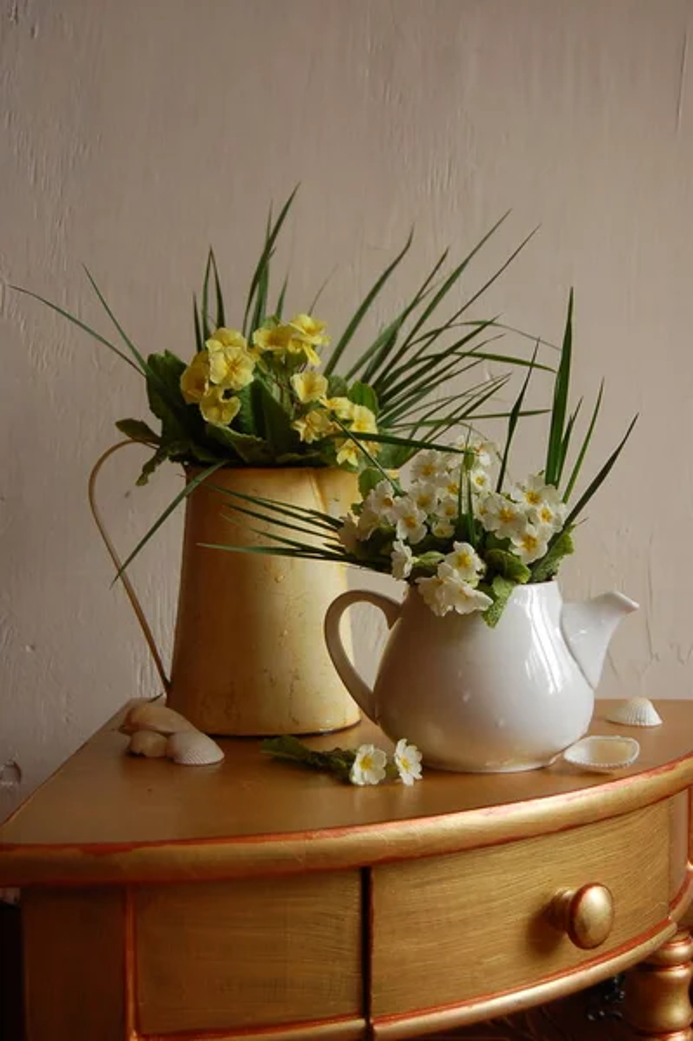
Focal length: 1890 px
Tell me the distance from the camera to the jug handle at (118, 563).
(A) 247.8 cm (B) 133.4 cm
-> (B)
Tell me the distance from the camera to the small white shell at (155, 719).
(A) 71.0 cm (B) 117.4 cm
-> (B)
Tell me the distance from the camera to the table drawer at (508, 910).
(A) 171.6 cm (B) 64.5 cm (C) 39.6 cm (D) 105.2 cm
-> (D)
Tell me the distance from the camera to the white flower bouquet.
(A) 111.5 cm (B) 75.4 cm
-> (A)
